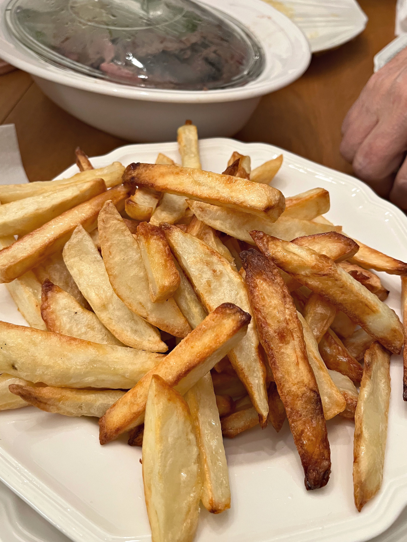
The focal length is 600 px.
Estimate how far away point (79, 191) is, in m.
0.281
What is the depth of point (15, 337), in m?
0.233
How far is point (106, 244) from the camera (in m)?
0.255
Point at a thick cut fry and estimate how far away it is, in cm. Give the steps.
Location: (289, 364)
Edge pixels: (253, 249), (325, 484)
Span in the image = sqrt((325 - 253)^2 + (484 - 249)^2) = 246 px
True span: about 9.3 cm
Depth = focal length * true span / span in the image = 600 * 9.3 / 246 = 22.7 cm
